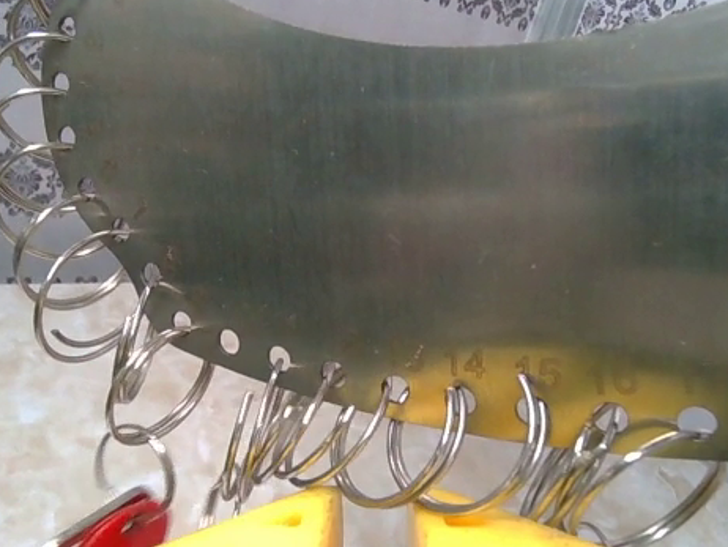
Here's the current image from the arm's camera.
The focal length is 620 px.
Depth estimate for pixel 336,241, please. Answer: Approx. 3.5 inches
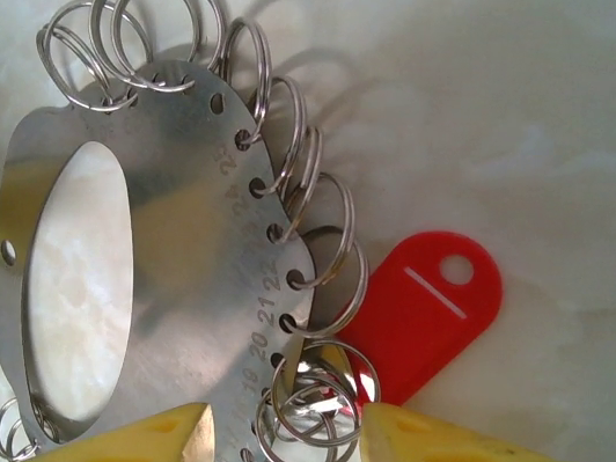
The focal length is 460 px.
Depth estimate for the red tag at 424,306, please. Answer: Approx. 3.4 inches
